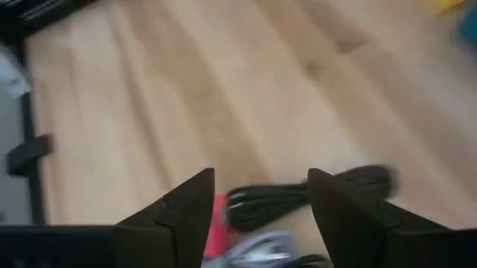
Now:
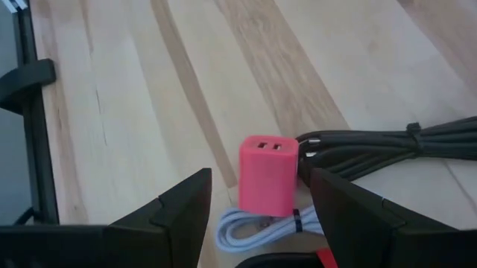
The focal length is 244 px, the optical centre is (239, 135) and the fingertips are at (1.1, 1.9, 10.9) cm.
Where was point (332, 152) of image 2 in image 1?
[249, 204]
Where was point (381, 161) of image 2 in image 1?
[284, 208]
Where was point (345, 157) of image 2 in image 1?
[258, 207]
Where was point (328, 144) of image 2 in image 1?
[246, 198]
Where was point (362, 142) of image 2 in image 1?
[269, 195]
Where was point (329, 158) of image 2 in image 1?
[247, 209]
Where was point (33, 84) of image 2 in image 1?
[33, 157]
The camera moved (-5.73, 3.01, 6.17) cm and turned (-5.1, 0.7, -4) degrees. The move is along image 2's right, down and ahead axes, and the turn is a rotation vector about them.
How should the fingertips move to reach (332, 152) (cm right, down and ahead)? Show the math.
Match in image 1: (249, 204)
Lens distortion: small
Corrected for the turn = (249, 204) rotated by (5.1, -0.7, 4) degrees = (242, 181)
Parallax in x = 242 - 332 = -90 px
Pixels from centre = 242 - 239 = 3 px
Depth = (focal length * move right - pixels from centre * move ahead) / parallax = (244 * (-5.73) - 3 * 6.17) / (-90) = (-1398.12 - 18.51) / (-90) = -1416.63 / (-90) = 15.7 cm
Right of the camera = (x - centre x) * depth / focal length = (332 - 239) * 15.7 / 244 = 6.0 cm
Down from the camera = (y - centre y) * depth / focal length = (152 - 135) * 15.7 / 244 = 1.1 cm
Offset = (right, down, depth) - fingertips = (6.0, 1.1, 15.7) - (1.1, 1.9, 10.9) = (4.9, -0.8, 4.8) cm
Would closing now pinch that exact spot? no
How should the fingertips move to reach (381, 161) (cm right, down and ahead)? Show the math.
Match in image 1: (284, 208)
Lens distortion: small
Corrected for the turn = (284, 208) rotated by (5.1, -0.7, 4) degrees = (276, 188)
Parallax in x = 276 - 381 = -105 px
Pixels from centre = 276 - 239 = 37 px
Depth = (focal length * move right - pixels from centre * move ahead) / parallax = (244 * (-5.73) - 37 * 6.17) / (-105) = (-1398.12 - 228.29) / (-105) = -1626.41 / (-105) = 15.5 cm
Right of the camera = (x - centre x) * depth / focal length = (381 - 239) * 15.5 / 244 = 9.0 cm
Down from the camera = (y - centre y) * depth / focal length = (161 - 135) * 15.5 / 244 = 1.7 cm
Offset = (right, down, depth) - fingertips = (9.0, 1.7, 15.5) - (1.1, 1.9, 10.9) = (7.9, -0.2, 4.6) cm
Would closing now pinch that exact spot? no
